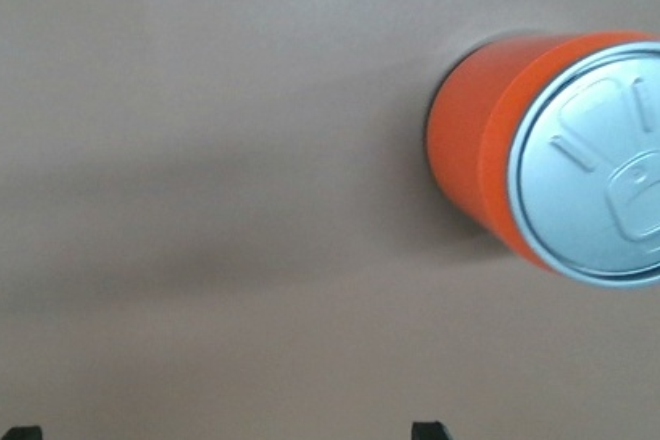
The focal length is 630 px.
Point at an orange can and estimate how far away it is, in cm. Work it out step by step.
Pixel: (601, 150)
Edges: (555, 270), (629, 32)
Span in the image = sqrt((629 - 555)^2 + (270 - 32)^2) = 249 px
Physical span: about 16.3 cm
Depth = focal length * physical span / span in the image = 630 * 16.3 / 249 = 41.2 cm
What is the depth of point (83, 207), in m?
0.631
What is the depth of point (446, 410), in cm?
67.2
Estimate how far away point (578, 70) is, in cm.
39.7
